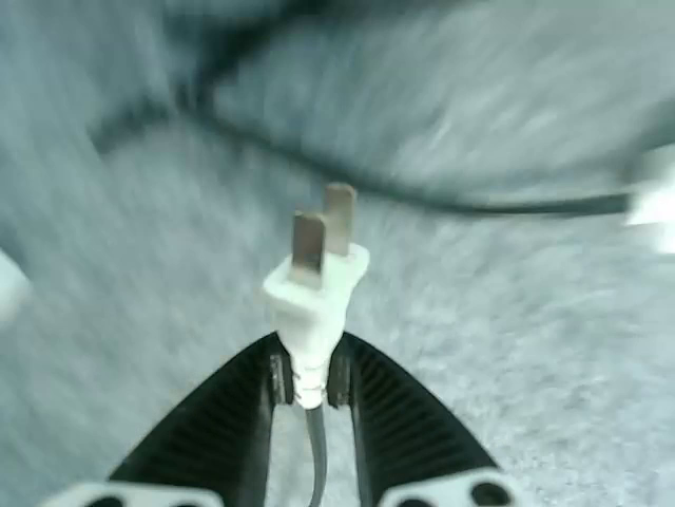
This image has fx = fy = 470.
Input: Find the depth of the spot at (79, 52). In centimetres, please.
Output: Roughly 12.3 centimetres from the viewpoint.
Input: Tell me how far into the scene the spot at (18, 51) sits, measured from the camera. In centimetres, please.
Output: Estimated at 12.2 centimetres.
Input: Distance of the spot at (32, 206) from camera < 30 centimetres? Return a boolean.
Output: True
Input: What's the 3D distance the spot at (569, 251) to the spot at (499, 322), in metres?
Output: I'd say 0.032 metres.
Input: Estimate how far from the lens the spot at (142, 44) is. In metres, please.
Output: Its depth is about 0.123 metres.
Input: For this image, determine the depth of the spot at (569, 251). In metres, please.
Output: Its depth is about 0.155 metres.
